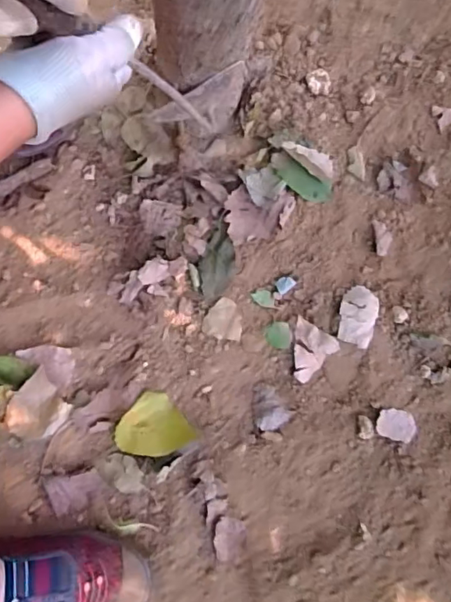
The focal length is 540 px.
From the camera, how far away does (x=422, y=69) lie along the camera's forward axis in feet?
2.32

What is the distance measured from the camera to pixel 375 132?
68.1 cm

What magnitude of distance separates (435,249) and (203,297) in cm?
29.6

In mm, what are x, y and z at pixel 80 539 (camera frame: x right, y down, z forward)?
(-142, 232, 534)

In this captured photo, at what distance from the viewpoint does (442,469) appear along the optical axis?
0.62m

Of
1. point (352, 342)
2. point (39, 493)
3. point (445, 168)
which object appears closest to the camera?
point (39, 493)

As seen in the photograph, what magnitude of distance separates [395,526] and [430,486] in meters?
0.06

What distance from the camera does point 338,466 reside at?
0.61 m

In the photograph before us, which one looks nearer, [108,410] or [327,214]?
[108,410]

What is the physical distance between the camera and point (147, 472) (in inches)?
23.01

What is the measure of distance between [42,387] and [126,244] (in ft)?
0.61

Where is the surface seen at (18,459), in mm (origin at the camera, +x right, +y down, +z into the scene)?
(-219, 167, 569)

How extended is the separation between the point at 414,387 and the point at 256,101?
15.45 inches

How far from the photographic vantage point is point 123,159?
62.4 cm

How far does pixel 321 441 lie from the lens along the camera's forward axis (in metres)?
0.62

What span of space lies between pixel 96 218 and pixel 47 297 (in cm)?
11.2

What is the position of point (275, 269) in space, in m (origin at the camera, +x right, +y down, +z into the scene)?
(0.059, -0.038, 0.645)

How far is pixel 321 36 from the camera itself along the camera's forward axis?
69.7cm

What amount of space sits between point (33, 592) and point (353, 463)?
1.146 feet

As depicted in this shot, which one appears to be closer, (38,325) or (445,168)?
(38,325)

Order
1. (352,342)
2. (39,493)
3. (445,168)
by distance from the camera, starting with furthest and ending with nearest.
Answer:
1. (445,168)
2. (352,342)
3. (39,493)

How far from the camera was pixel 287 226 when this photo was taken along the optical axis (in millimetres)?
640
